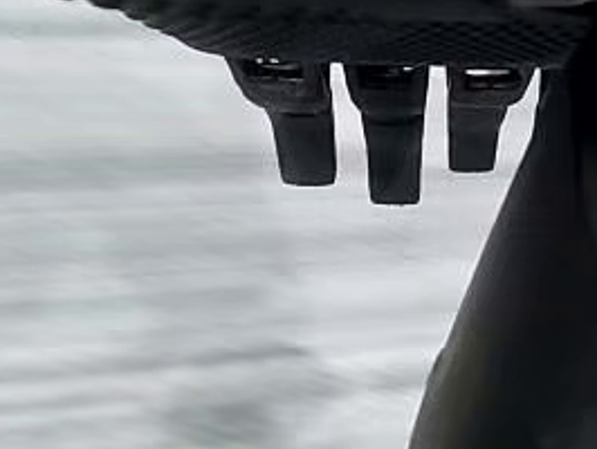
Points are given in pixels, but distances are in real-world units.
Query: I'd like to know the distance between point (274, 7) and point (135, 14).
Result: 1.5 cm
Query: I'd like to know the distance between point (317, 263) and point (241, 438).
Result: 13.6 cm
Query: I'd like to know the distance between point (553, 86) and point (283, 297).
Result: 46.4 cm
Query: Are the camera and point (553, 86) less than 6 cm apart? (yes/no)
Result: no
